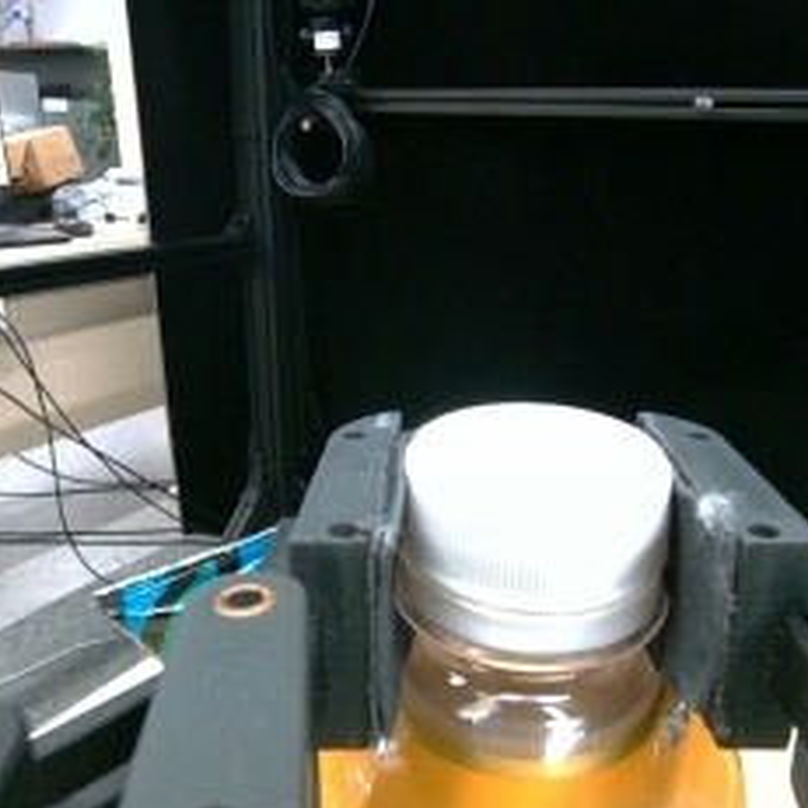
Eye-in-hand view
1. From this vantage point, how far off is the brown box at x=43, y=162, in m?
1.789 m
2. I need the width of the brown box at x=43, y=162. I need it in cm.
15.2 cm
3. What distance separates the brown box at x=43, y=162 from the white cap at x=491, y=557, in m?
2.072 m
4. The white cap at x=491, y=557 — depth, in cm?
7.3 cm
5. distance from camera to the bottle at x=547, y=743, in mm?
79 mm
